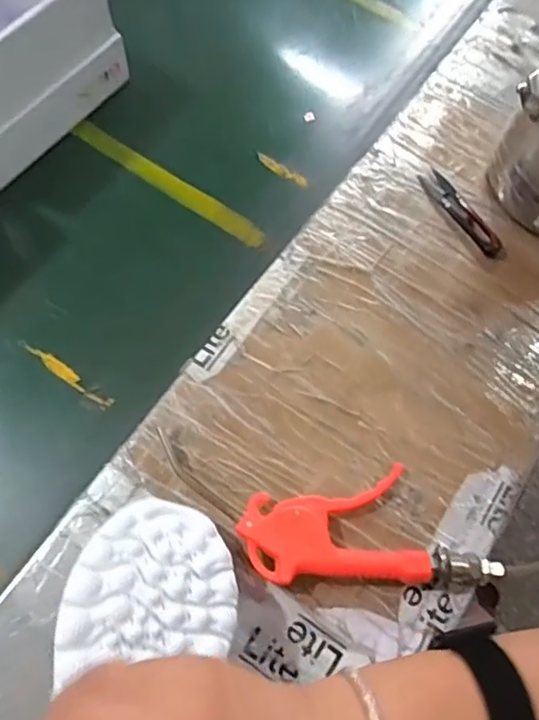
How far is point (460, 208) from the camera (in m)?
0.526
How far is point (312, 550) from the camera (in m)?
0.392
